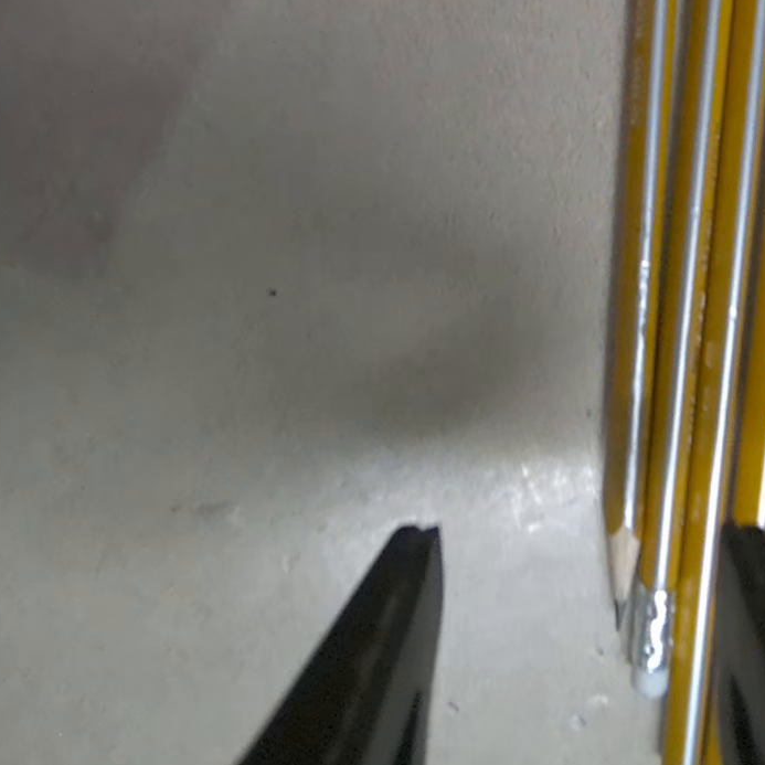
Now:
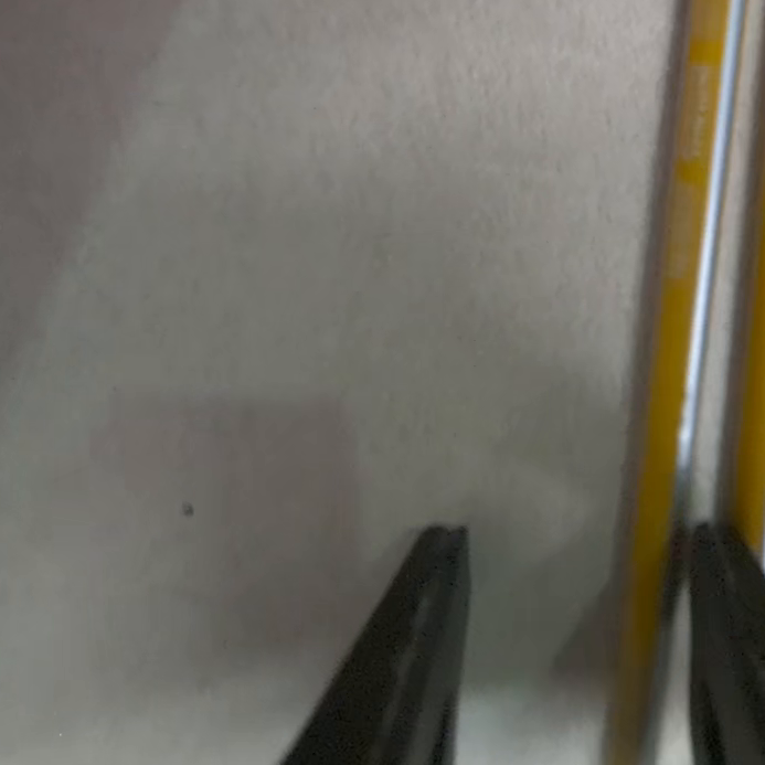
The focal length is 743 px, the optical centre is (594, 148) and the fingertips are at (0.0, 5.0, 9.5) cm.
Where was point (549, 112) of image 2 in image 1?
out of view
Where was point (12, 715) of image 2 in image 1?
[129, 455]
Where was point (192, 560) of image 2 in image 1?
[274, 331]
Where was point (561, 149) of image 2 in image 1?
[553, 23]
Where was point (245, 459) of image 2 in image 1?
[317, 253]
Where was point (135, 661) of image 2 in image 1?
[227, 412]
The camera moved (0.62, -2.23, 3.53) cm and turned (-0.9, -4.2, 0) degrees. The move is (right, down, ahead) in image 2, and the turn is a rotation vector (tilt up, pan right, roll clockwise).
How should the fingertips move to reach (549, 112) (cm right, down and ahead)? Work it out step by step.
Same point in image 1: out of view, so can't triangulate
Estimated depth ≈ 9.1 cm
Right of the camera = (x - centre x) × depth / focal length = (549 - 594) × 9.1 / 743 = -0.6 cm
Down from the camera = (y - centre y) × depth / focal length = (112 - 148) × 9.1 / 743 = -0.4 cm
From the fingertips = (right, down, depth) - fingertips = (-0.6, -0.4, 9.1) - (0.0, 5.0, 9.5) = (-0.6, -5.4, -0.4) cm
Between the fingers? no
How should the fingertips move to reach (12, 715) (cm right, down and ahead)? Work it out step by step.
Same point in image 1: (129, 455)
Lens distortion: small
With the camera's turn undone = (129, 455) rotated by (0.9, 4.2, 0) degrees = (204, 429)
Parallax in y = 429 - 715 = -286 px
Pixels from centre = 429 - 148 = 281 px
Depth = (focal length × move down - pixels from centre × move ahead) / parallax = (743 × (-2.23) - 281 × 3.53) / (-286) = (-1656.89 - 991.93) / (-286) = -2648.82 / (-286) = 9.3 cm
Right of the camera ≈ -7.3 cm
Down from the camera ≈ 6.7 cm
From the fingertips = (right, down, depth) - fingertips = (-7.3, 6.7, 9.3) - (0.0, 5.0, 9.5) = (-7.3, 1.7, -0.2) cm
Between the fingers? no
